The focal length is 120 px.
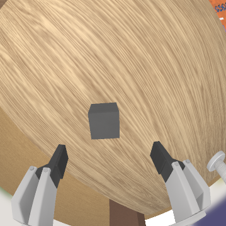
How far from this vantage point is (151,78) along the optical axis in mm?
188

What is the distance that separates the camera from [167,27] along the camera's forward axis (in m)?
0.153

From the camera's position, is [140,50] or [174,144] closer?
[140,50]

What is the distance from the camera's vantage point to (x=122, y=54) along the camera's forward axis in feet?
0.558

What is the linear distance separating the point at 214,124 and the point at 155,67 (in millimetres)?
243

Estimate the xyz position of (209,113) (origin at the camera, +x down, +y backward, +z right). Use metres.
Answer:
(0.000, -0.225, 0.242)

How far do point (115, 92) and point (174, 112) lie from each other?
0.126 metres

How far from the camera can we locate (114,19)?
146 mm

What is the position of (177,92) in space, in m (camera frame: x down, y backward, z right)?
(-0.040, -0.200, 0.125)

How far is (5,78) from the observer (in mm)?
161

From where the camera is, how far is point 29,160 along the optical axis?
1.415 meters

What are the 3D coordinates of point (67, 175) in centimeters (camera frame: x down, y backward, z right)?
(99.7, -156.0, -69.5)

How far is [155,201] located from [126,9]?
610 mm

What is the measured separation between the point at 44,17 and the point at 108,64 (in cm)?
14.8

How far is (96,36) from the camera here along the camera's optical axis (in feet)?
0.511

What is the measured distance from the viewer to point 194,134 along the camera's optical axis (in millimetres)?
243

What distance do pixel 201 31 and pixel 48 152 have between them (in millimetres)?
435

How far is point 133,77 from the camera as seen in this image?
7.31 inches

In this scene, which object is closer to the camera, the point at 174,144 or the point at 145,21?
the point at 145,21

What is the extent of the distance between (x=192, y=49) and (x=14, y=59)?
1.119 feet
